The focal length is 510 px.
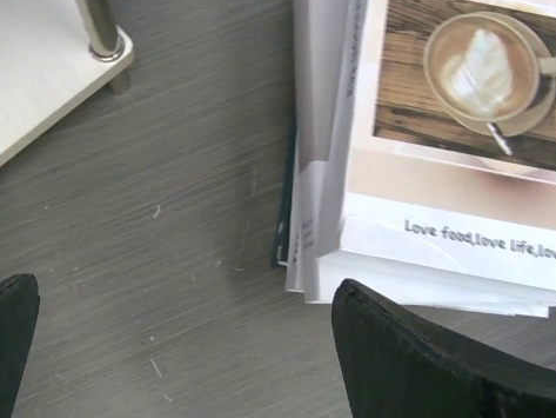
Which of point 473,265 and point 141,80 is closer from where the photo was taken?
point 473,265

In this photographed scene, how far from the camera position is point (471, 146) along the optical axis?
299 mm

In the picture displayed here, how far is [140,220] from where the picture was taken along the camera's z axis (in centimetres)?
44.7

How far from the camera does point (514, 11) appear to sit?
32.3 cm

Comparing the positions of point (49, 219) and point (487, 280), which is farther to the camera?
point (49, 219)

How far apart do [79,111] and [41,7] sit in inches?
3.76

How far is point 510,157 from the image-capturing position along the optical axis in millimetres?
302

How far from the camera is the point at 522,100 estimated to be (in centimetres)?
31.2

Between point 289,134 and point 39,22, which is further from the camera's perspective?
point 289,134

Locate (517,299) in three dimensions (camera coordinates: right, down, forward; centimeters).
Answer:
(13.5, 5.2, 31.5)

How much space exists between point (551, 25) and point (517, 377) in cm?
30.1

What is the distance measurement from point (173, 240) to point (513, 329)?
0.304 m

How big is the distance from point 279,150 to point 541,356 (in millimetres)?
287

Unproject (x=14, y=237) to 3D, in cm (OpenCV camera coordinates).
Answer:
(-23.6, 2.5, 42.4)

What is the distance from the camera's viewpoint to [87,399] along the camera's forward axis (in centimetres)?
39.9

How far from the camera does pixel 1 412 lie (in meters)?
0.114

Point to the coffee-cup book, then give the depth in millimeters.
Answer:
(487, 126), 304 millimeters

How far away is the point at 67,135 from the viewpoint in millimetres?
456
